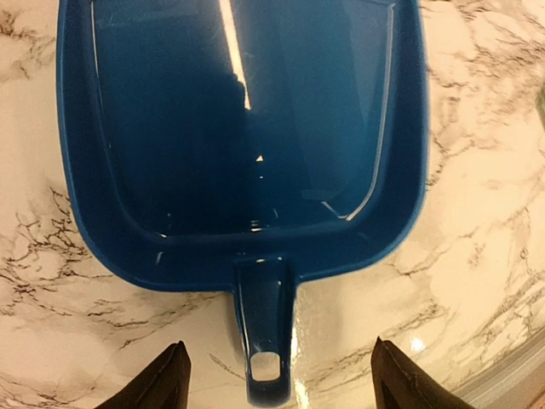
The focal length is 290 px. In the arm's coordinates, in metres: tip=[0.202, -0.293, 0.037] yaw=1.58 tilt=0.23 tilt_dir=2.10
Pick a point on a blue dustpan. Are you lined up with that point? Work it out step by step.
Blue dustpan: at (244, 136)
Where the gripper would land: (273, 333)
Error right in the image ≈ -0.005 m
Error up in the image ≈ 0.074 m
Image right, in the arm's axes = (cos(yaw), sin(yaw)) = (cos(1.58), sin(1.58)) = (-0.009, 1.000)
Image up, in the arm's axes = (-sin(yaw), cos(yaw)) = (-1.000, -0.009)
Move = error right × image right + error up × image up = -0.005 × (-0.009, 1.000) + 0.074 × (-1.000, -0.009) = (-0.074, -0.006) m
Goal = tip + move = (0.202, -0.293) + (-0.074, -0.006) = (0.128, -0.299) m
Distance to move = √((-0.074)² + (-0.006)²) = 0.074 m
Lined up (within 0.02 m)? 0.074 ≥ 0.02, so no
